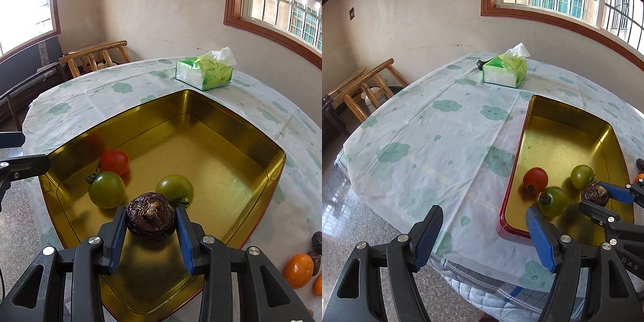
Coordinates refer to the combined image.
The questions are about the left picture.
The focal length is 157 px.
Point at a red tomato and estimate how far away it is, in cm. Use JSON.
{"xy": [115, 162], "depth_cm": 16.2}
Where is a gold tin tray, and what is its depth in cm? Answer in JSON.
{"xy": [203, 155], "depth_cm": 19.8}
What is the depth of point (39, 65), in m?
1.44
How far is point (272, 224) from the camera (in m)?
0.14
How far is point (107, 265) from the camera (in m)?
0.06
